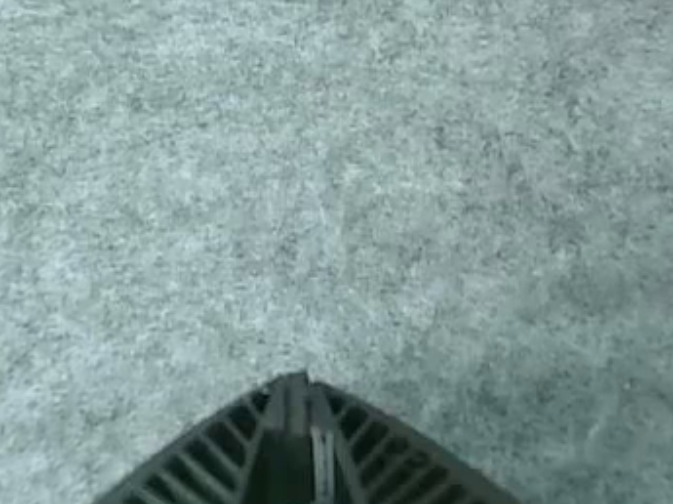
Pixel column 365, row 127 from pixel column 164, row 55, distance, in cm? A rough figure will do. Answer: Roughly 6 cm.
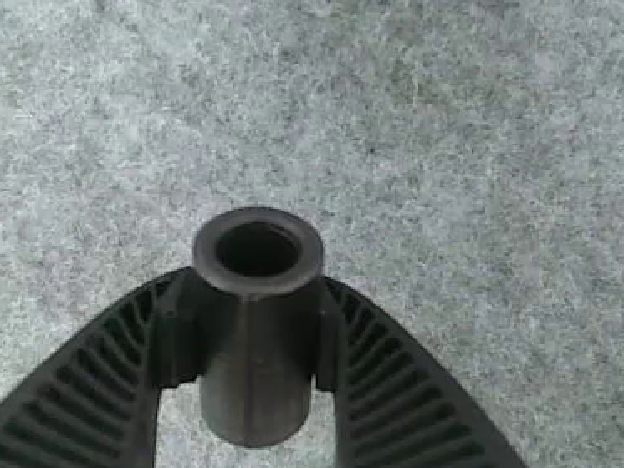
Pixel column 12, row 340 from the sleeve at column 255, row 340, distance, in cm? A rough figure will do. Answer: Roughly 12 cm.
